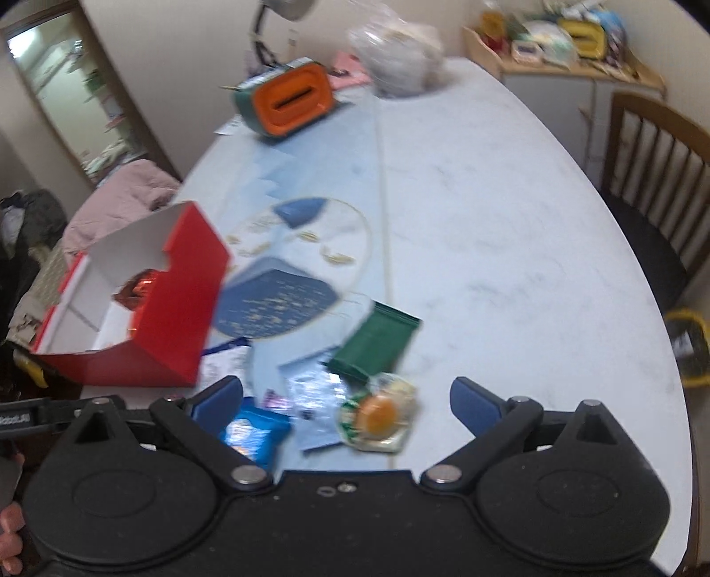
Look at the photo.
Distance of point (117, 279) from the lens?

48.6 cm

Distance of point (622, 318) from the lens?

24.0 cm

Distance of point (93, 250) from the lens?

43.1 cm

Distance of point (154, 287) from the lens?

29.1 cm

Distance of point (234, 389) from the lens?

11.8 cm

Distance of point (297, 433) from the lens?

25.9 cm

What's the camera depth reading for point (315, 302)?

35.6 cm

